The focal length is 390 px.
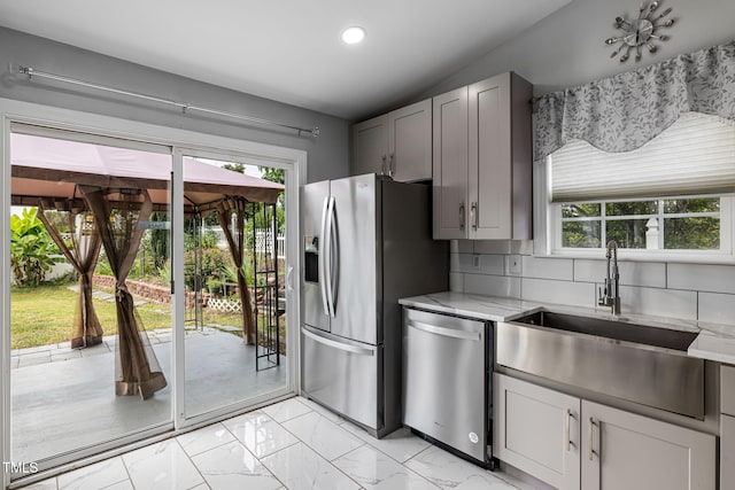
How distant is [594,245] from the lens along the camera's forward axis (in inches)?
97.3

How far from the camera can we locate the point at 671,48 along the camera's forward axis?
2.11 m

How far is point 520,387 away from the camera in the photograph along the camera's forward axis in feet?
6.73

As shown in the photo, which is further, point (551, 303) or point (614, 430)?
point (551, 303)

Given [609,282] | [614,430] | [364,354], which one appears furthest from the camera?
[364,354]

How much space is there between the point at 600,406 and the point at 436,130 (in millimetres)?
1986

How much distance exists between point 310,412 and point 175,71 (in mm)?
2621

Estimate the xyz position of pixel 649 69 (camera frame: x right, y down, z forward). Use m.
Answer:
(1.55, -0.96, 2.11)

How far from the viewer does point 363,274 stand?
265 cm

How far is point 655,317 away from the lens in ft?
7.04

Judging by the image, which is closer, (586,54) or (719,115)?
(719,115)

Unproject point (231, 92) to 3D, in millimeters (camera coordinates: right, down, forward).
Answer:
(-1009, -1133, 2857)

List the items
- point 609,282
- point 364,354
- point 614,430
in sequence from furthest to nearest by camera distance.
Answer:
point 364,354
point 609,282
point 614,430

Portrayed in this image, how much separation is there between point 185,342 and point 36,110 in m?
1.64

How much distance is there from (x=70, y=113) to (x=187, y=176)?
729 mm

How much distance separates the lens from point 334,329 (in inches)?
113

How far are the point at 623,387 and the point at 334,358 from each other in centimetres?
184

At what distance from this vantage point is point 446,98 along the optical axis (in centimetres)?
275

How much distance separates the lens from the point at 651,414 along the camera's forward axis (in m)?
1.64

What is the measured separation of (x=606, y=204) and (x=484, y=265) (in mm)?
895

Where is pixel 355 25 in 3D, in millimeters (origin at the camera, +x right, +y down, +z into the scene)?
(-74, -1347, 2365)

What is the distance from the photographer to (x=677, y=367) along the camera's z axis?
1560 mm

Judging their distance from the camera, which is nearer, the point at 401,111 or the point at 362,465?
the point at 362,465
